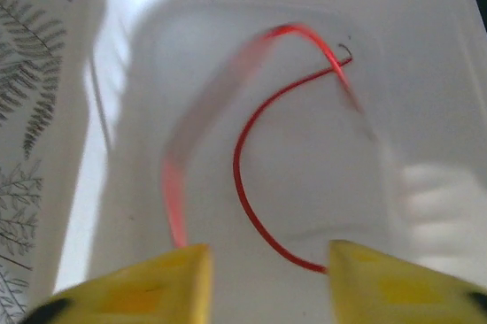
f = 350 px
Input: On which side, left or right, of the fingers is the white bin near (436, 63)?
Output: Easy: right.
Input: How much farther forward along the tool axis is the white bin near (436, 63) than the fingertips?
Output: 93 millimeters in the pointing direction.
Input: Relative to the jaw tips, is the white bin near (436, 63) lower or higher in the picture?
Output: In the picture, the white bin near (436, 63) appears higher than the jaw tips.
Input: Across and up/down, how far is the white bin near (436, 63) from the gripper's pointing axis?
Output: It's 81 millimeters to the right and 31 millimeters up.
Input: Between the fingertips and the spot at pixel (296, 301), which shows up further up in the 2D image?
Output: The fingertips are further up in the 2D image.
